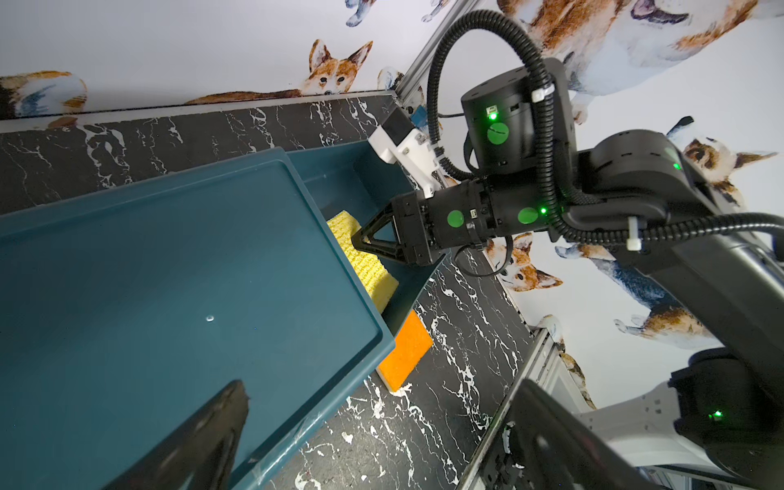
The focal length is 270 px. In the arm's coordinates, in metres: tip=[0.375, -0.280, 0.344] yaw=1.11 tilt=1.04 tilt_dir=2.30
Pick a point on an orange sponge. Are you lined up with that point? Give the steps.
Orange sponge: pixel (406, 353)
Where the gripper would land if lowered straight down: (294, 390)
Gap right in the image ≈ 0.235 m
Gap up in the image ≈ 0.048 m
Image right, in the arm's axes = (cos(yaw), sin(yaw)) = (cos(1.11), sin(1.11)) = (0.445, 0.896)
Image up, in the arm's axes = (-sin(yaw), cos(yaw)) = (-0.896, 0.445)
Move = gap right · image right + gap up · image up = 0.235 · (0.445, 0.896) + 0.048 · (-0.896, 0.445) = (0.062, 0.232) m
New position = tip + move = (0.375, -0.280) + (0.062, 0.232) = (0.437, -0.048) m
Length of the move = √(0.062² + 0.232²) = 0.240 m
Lined up (within 0.02 m)? 0.240 ≥ 0.02, so no
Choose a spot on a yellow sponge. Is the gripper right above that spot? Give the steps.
Yellow sponge: pixel (368, 271)
Where the gripper would land if lowered straight down: (294, 390)
Gap right in the image ≈ 0.078 m
Gap up in the image ≈ 0.106 m
Image right, in the arm's axes = (cos(yaw), sin(yaw)) = (cos(1.11), sin(1.11)) = (0.445, 0.896)
Image up, in the arm's axes = (-sin(yaw), cos(yaw)) = (-0.896, 0.445)
Move = gap right · image right + gap up · image up = 0.078 · (0.445, 0.896) + 0.106 · (-0.896, 0.445) = (-0.060, 0.117) m
New position = tip + move = (0.375, -0.280) + (-0.060, 0.117) = (0.315, -0.163) m
Length of the move = √((-0.060)² + 0.117²) = 0.131 m
Lined up (within 0.02 m)? 0.131 ≥ 0.02, so no
